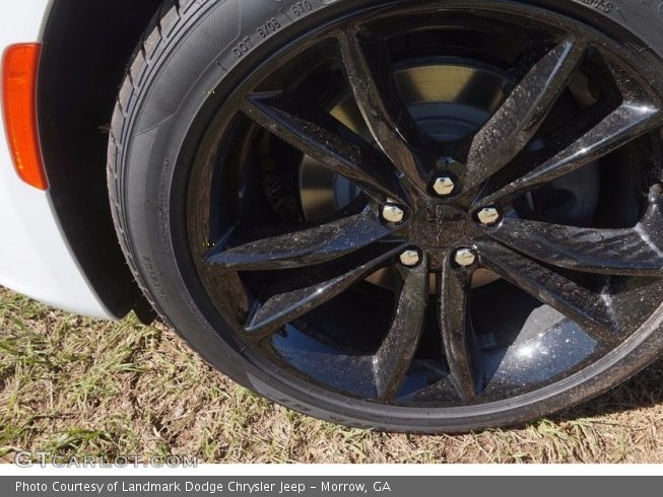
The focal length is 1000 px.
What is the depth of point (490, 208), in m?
1.135
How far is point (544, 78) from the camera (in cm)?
105.9
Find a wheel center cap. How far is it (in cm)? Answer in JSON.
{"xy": [439, 226], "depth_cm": 113.8}
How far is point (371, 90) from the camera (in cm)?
105.4
